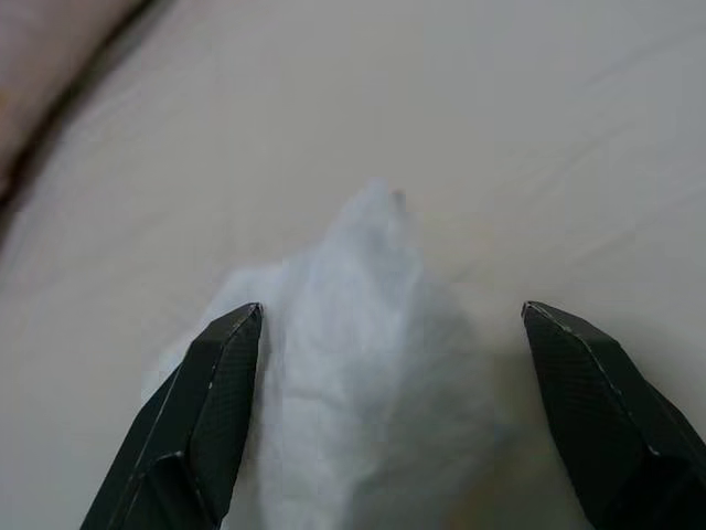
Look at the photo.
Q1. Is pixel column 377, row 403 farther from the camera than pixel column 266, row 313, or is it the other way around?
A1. pixel column 266, row 313

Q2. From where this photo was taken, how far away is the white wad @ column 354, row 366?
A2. 8.6 cm

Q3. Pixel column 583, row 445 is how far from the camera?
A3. 8.0 cm

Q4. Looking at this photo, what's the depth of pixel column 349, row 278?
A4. 9.7 cm

